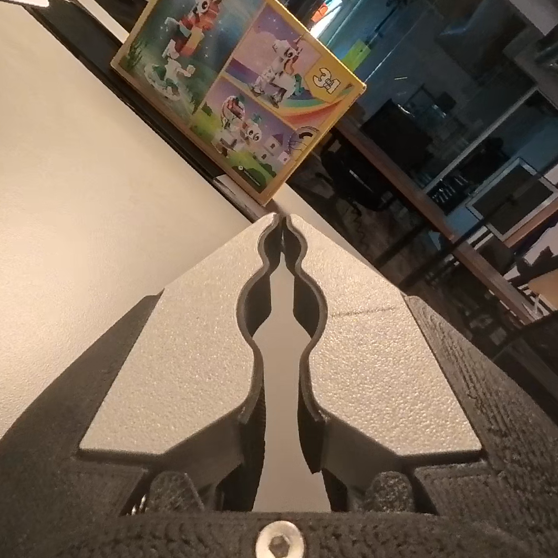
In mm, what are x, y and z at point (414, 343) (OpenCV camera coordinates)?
(27, 13, 84)

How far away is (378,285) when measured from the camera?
10.0cm

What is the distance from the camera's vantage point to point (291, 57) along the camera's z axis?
35.2 centimetres

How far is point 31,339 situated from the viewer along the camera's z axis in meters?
0.16

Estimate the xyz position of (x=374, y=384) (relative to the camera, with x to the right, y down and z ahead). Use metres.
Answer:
(0.017, 0.019, 0.076)

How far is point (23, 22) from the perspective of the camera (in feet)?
1.08

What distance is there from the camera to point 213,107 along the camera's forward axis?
0.38 m

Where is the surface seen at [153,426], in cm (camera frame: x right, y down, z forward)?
(-2.0, 2.4, 7.0)

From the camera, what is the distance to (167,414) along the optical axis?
7.2 centimetres

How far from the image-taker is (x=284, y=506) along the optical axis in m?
0.18

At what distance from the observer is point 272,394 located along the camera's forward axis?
228 mm

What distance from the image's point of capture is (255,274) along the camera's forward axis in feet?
0.34
